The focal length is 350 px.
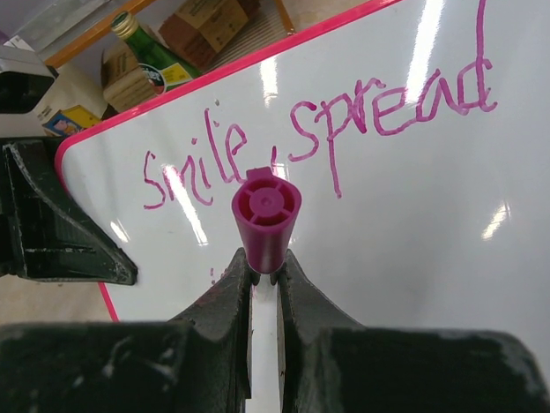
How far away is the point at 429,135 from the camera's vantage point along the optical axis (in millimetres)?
169

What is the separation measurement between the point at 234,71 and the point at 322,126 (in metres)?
0.059

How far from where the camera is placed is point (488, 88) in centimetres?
15.7

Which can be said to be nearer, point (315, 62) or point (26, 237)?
point (315, 62)

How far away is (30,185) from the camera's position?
241 mm

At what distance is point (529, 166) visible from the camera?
0.521 ft

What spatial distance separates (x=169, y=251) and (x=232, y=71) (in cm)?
12.5

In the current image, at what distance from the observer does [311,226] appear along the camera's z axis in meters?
0.198

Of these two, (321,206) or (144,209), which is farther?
(144,209)

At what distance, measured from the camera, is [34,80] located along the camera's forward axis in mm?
239

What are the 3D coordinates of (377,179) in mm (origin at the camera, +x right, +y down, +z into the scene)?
(54, -14, 181)

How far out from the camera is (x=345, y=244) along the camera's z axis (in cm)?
19.4

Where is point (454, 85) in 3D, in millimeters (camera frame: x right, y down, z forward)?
(85, -57, 161)

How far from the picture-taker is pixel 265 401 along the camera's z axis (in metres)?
0.238

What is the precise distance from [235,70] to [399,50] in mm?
87

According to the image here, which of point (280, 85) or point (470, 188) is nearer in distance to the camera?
point (470, 188)

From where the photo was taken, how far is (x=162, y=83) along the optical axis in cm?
41.6

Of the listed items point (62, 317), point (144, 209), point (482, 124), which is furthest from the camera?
point (62, 317)

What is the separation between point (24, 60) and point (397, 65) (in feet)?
0.785

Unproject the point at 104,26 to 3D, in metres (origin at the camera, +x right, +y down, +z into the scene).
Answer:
(-0.231, -0.244, 0.465)

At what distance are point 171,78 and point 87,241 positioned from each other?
9.72 inches

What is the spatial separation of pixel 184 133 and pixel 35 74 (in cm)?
11.9

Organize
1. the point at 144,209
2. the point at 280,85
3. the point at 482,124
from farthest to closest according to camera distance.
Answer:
1. the point at 144,209
2. the point at 280,85
3. the point at 482,124
